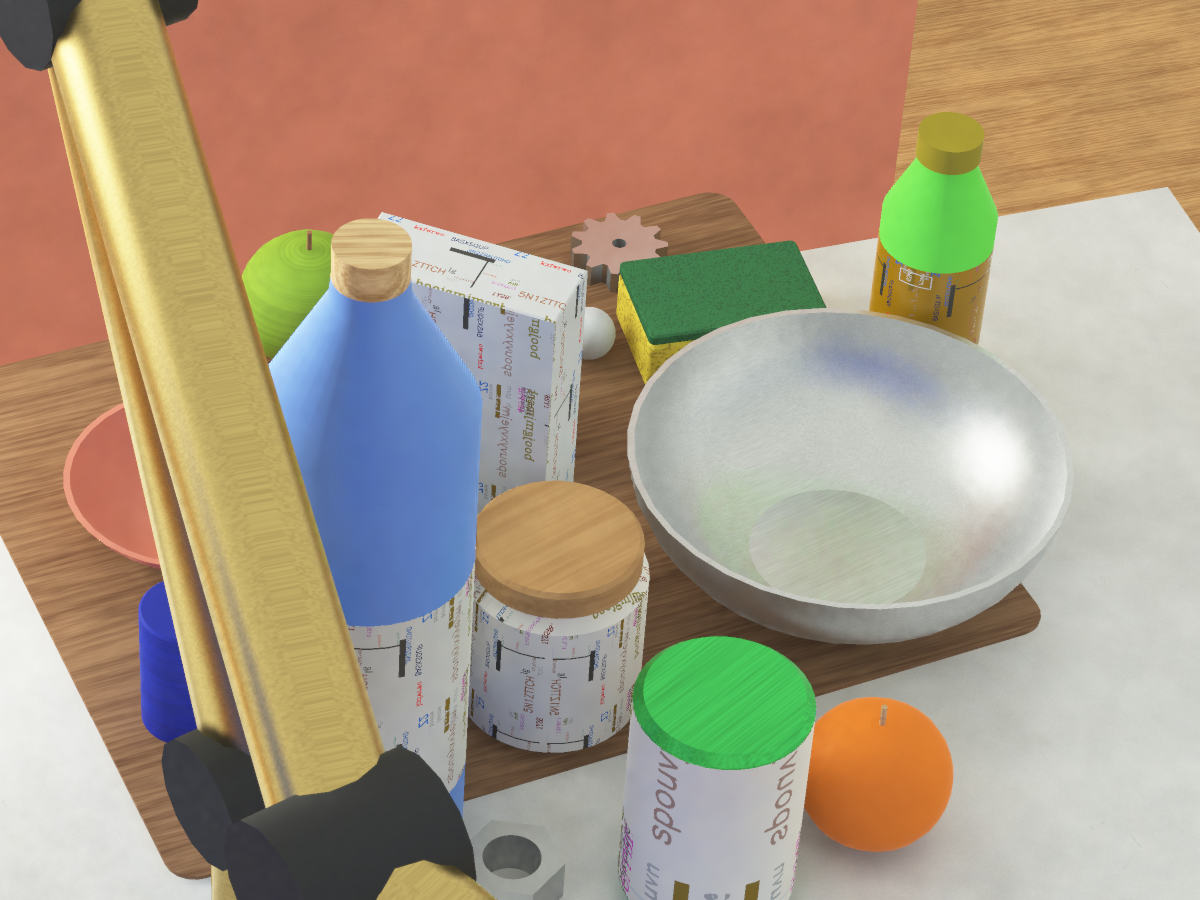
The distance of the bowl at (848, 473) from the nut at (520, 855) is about 0.29 m.
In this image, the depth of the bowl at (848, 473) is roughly 1.88 m.
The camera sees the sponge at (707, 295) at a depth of 1.92 m.
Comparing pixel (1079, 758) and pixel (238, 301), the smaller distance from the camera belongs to pixel (238, 301).
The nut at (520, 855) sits 1.69 m from the camera.
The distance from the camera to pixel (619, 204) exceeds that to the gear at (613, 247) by 0.42 m.
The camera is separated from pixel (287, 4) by 2.23 m.
